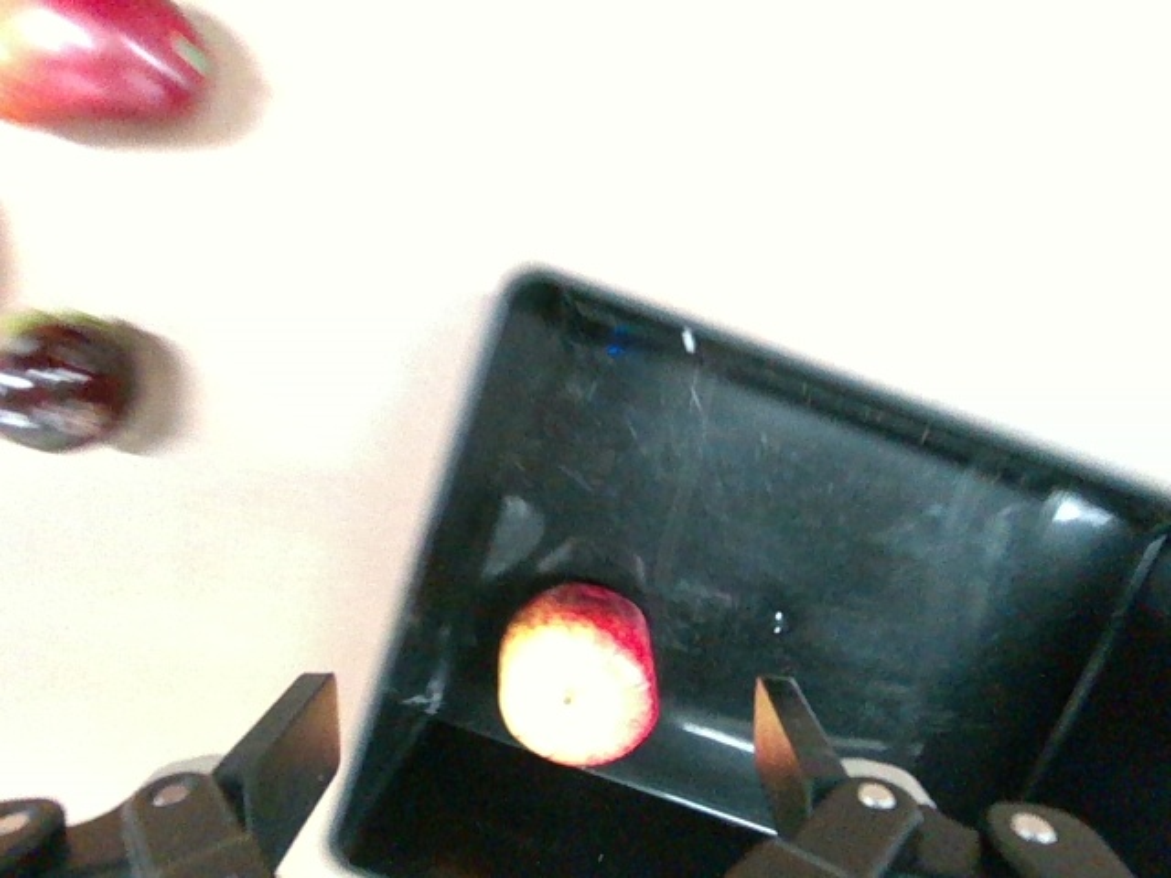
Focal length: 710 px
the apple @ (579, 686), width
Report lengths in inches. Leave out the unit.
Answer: 2.5
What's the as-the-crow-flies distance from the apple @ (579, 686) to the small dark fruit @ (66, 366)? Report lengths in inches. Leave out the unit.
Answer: 10.1
